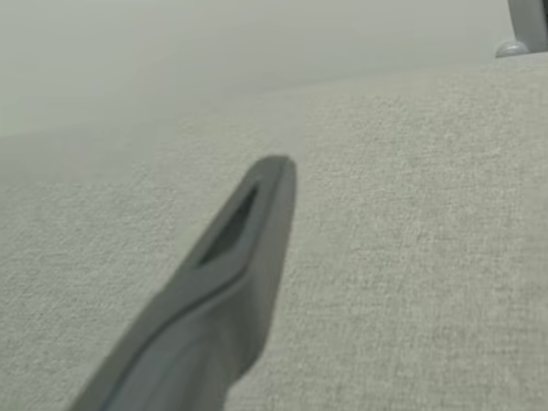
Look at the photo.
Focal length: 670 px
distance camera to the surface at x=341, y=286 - 27 centimetres
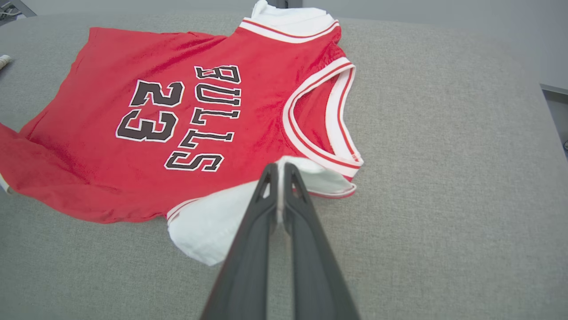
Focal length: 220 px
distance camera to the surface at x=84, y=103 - 29 centimetres
